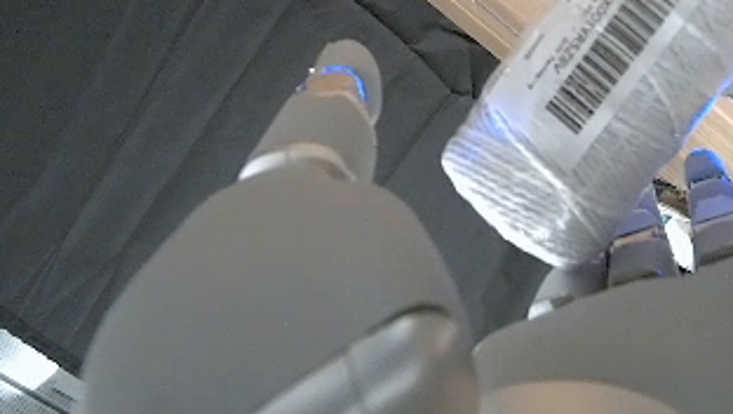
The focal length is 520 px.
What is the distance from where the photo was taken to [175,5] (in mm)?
899

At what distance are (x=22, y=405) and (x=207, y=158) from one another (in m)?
1.35

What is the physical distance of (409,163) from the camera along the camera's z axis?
88.9 centimetres

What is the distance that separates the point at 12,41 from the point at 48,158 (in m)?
0.18

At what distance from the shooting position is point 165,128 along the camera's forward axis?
3.148 ft

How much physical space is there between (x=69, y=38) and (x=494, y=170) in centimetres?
99.8

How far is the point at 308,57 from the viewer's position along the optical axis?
88.0cm

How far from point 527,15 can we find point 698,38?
1.040ft

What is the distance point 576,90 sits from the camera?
0.10 meters

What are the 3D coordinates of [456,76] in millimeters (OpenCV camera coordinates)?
(151, -198, 837)

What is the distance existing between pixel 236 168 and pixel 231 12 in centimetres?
23.5

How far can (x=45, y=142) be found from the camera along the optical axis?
3.290ft

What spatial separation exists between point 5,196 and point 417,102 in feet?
2.29

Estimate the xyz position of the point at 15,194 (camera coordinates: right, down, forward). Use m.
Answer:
(-0.558, -0.029, 1.035)

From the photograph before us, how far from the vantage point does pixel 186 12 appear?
0.90 m

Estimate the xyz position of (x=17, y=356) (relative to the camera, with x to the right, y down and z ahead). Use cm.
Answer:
(-106.6, 42.0, 204.8)

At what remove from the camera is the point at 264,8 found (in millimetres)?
871

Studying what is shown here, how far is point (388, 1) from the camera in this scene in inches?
32.51
